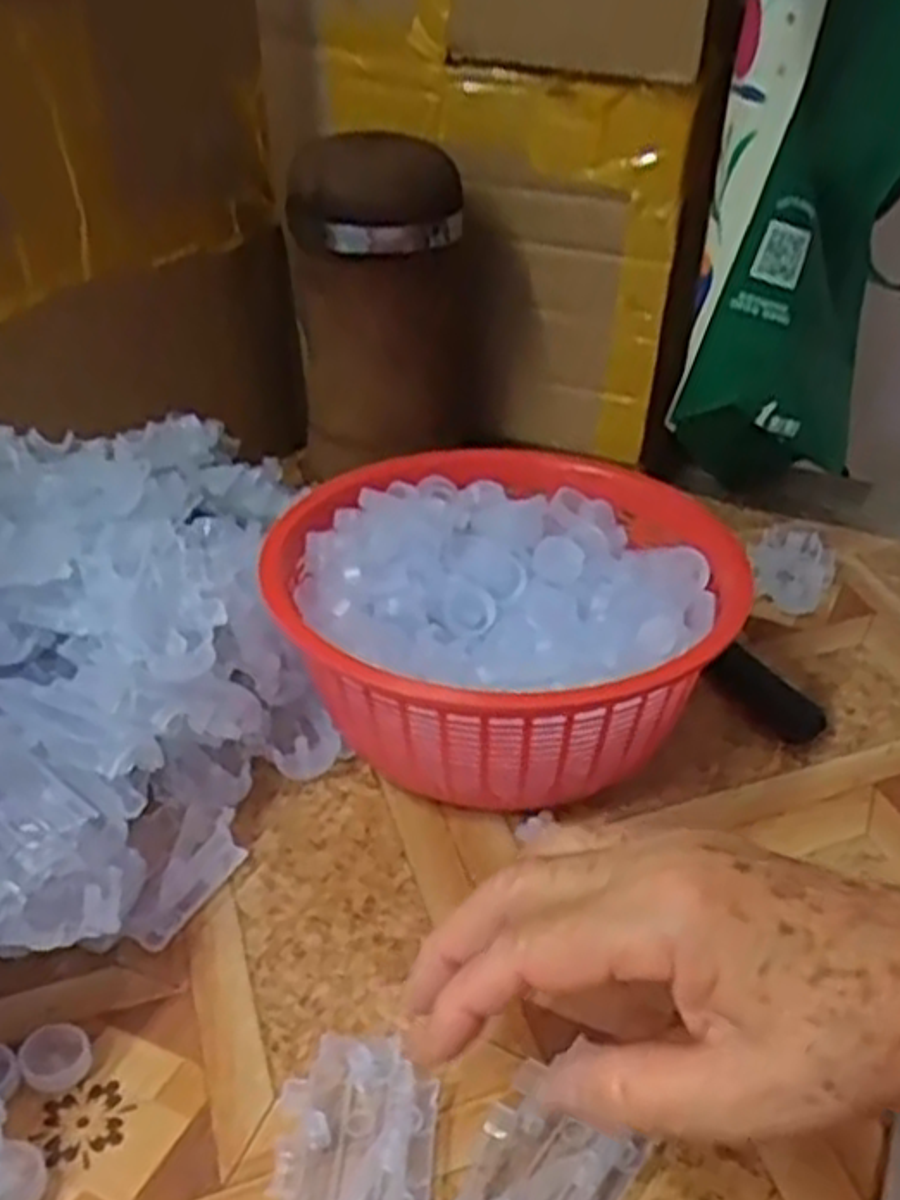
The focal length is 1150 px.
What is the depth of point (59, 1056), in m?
0.35
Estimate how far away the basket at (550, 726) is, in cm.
48.2
